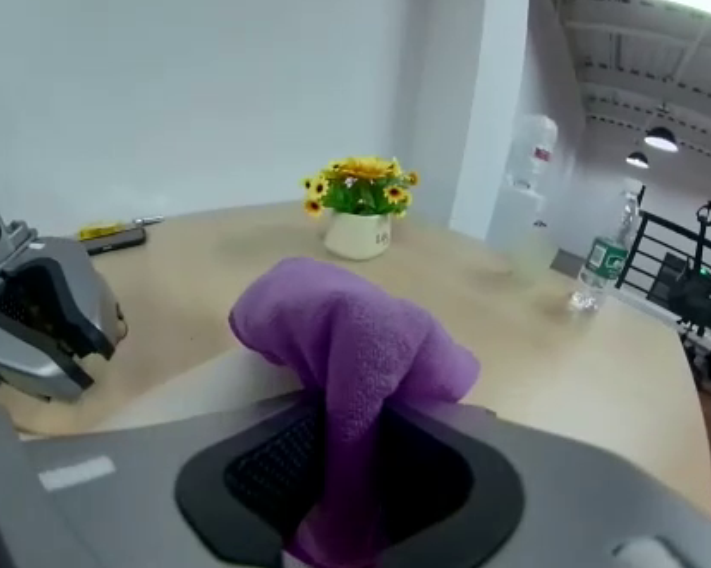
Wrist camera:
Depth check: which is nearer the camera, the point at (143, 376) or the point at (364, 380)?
The point at (364, 380)
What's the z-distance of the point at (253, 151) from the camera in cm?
63.6 cm
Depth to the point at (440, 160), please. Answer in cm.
96.3 cm
